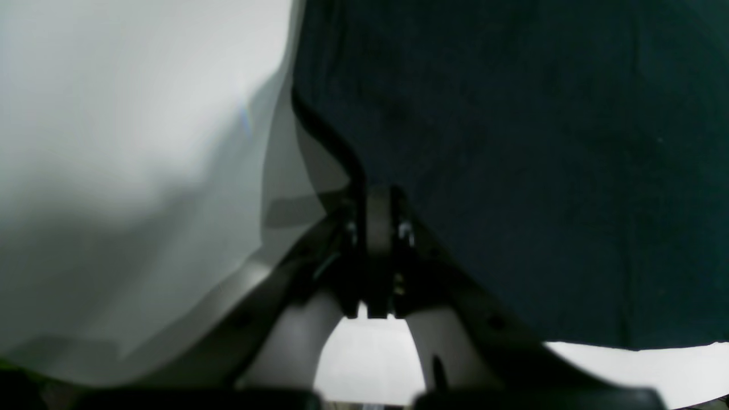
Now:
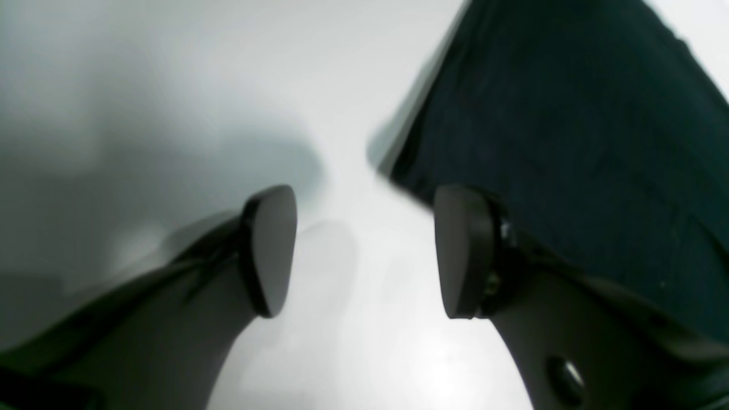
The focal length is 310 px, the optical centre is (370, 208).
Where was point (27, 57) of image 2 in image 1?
out of view
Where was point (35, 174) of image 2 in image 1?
out of view
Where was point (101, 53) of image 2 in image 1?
out of view
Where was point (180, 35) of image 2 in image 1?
out of view
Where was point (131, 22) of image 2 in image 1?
out of view
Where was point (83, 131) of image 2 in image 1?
out of view
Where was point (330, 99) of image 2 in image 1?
out of view
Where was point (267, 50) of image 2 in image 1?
out of view
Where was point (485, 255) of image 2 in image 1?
on the gripper
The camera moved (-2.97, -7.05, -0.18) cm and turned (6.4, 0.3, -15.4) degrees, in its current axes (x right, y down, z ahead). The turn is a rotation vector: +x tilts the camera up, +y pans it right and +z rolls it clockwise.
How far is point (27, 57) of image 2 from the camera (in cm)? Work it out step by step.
Same point in image 1: out of view, so can't triangulate
Depth ≈ 13.4 cm
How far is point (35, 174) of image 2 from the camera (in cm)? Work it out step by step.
Same point in image 1: out of view, so can't triangulate
Depth ≈ 12.7 cm
